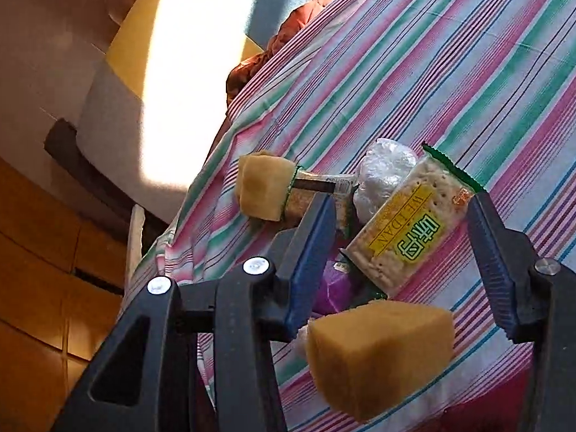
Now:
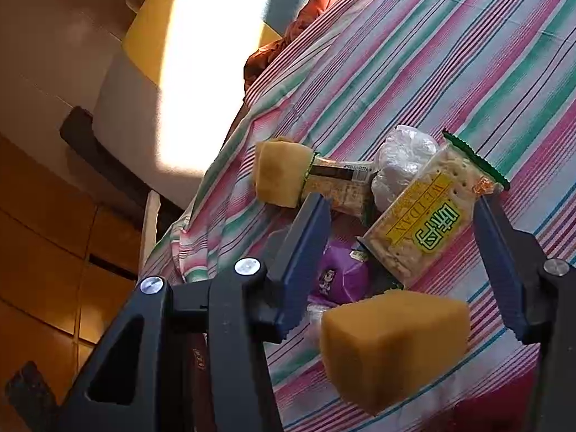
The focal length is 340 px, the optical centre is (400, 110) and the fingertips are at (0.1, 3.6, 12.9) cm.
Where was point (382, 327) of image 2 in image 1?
[368, 336]
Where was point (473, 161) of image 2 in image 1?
[452, 173]
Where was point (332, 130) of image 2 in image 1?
[314, 144]
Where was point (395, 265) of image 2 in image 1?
[378, 276]
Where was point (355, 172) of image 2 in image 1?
[337, 185]
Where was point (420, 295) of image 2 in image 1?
[404, 304]
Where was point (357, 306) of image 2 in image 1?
[342, 316]
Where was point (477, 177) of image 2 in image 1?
[456, 188]
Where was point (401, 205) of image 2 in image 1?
[382, 217]
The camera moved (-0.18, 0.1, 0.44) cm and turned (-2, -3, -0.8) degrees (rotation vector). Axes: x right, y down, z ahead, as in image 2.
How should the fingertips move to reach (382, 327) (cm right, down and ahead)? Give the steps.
Same point in image 1: (368, 336)
Lens distortion: too large to triangulate
Depth by eye: about 13.3 cm
Right of the camera: about -0.8 cm
Down from the camera: about 10.0 cm
Offset = (right, down, depth) - fingertips = (-0.8, 10.0, 13.3) - (0.1, 3.6, 12.9) = (-0.9, 6.4, 0.4) cm
Between the fingers? no
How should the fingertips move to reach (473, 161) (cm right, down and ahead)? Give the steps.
Same point in image 1: (452, 173)
Lens distortion: small
With the camera's turn undone = (452, 173) rotated by (2, 3, 0.8) degrees = (469, 162)
Shift in x = 469 - 473 = -4 px, too small to triangulate
Depth by eye: about 22.0 cm
Right of the camera = (x - centre x) * depth / focal length = (473 - 400) * 22.0 / 340 = 4.7 cm
Down from the camera = (y - centre y) * depth / focal length = (161 - 110) * 22.0 / 340 = 3.3 cm
Offset = (right, down, depth) - fingertips = (4.7, 3.3, 22.0) - (0.1, 3.6, 12.9) = (4.6, -0.3, 9.1) cm
Between the fingers? no
